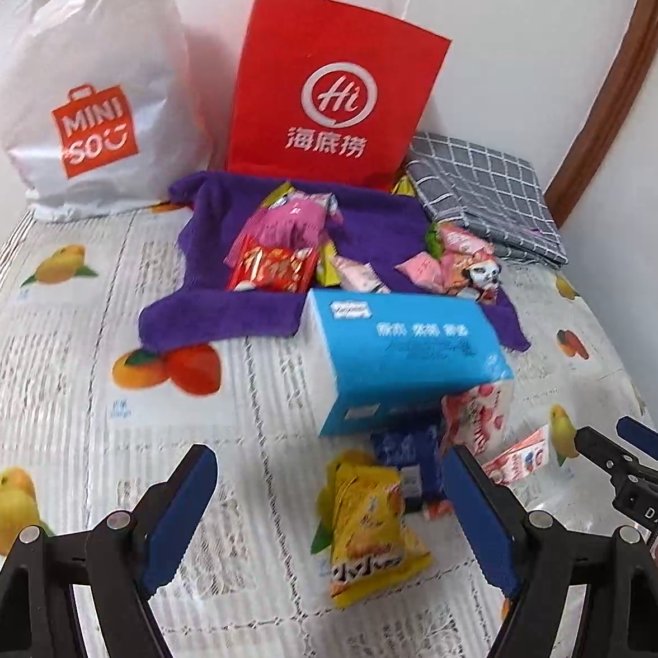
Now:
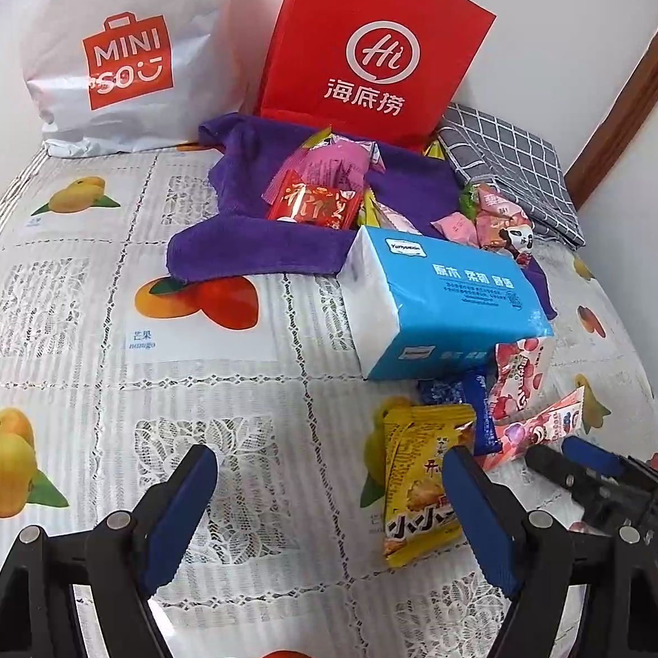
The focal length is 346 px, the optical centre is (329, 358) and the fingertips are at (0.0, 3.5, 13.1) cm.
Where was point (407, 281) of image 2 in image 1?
[348, 346]
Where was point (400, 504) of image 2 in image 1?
[341, 553]
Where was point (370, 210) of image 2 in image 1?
[329, 264]
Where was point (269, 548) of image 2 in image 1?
[230, 587]
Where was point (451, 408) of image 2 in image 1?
[386, 468]
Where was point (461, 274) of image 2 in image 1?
[408, 330]
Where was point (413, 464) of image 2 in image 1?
[351, 519]
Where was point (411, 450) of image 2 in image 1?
[350, 506]
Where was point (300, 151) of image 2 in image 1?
[260, 211]
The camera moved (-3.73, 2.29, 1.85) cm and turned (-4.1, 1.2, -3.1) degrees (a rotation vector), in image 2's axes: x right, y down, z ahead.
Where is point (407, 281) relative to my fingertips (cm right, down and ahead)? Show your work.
Match in image 1: (348, 346)
Lens distortion: small
With the camera's turn undone = (348, 346) rotated by (4.1, -1.2, 3.1) degrees = (342, 322)
Disparity in x = 342 - 407 = -65 px
Pixels from centre = 342 - 329 = 13 px
Depth = (focal length * move right - pixels from centre * move ahead) / disparity = (346 * (-3.73) - 13 * 1.85) / (-65) = (-1290.58 - 24.05) / (-65) = -1314.63 / (-65) = 20.2 cm
Right of the camera ~ 4.7 cm
Down from the camera ~ -4.6 cm
From the fingertips = (right, down, depth) - fingertips = (4.7, -4.6, 20.2) - (0.0, 3.5, 13.1) = (4.7, -8.1, 7.1) cm
Would closing now pinch that exact spot? no
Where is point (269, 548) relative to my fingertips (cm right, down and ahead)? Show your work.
Match in image 1: (230, 587)
Lens distortion: too large to triangulate
Depth by eye ~ 14.9 cm
Right of the camera ~ -2.9 cm
Down from the camera ~ 9.3 cm
From the fingertips = (right, down, depth) - fingertips = (-2.9, 9.3, 14.9) - (0.0, 3.5, 13.1) = (-2.9, 5.8, 1.8) cm
Would closing now pinch that exact spot? no
